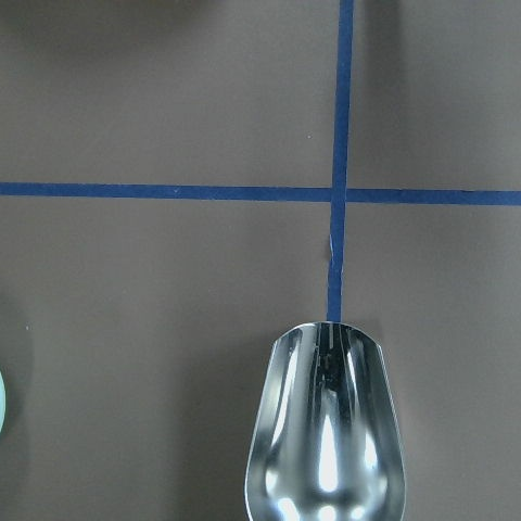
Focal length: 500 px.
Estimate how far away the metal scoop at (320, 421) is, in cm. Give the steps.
Real size ≈ 9.0 cm
Opposite edges: (256, 421), (395, 421)
Apparent size = 395 − 256 = 139 px
Depth = focal length × real size ÷ apparent size = 500 × 9.0 ÷ 139 = 32.4 cm
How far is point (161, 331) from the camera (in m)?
0.363
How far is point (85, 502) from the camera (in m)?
0.360
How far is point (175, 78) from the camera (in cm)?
37.4
